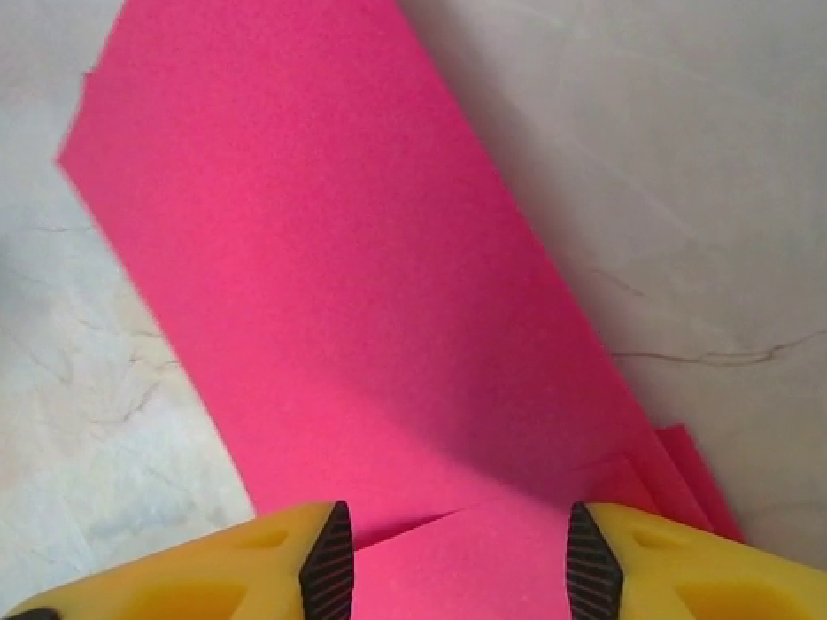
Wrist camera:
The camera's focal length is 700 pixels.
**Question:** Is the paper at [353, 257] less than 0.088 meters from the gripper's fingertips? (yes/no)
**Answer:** yes

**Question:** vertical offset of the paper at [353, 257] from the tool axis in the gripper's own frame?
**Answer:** up: 0.028 meters

